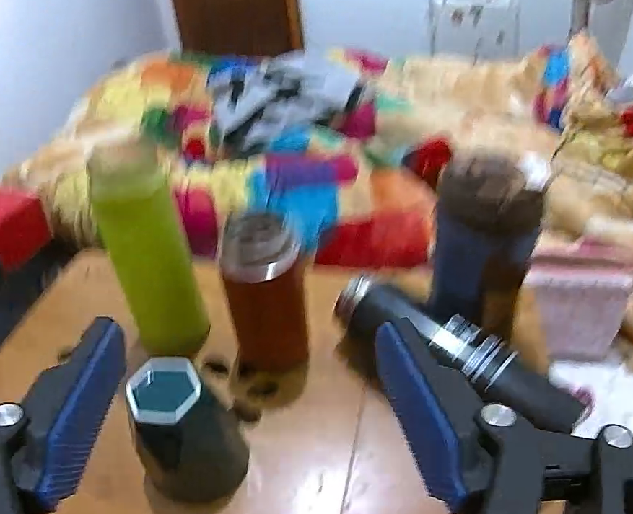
In camera coordinates, the point at (411, 62) has a depth of 1.196 meters.
Checking the point at (206, 448) against the point at (497, 334), the one with less depth is the point at (206, 448).
Measured from the camera, the point at (617, 215) is 0.630 meters away.
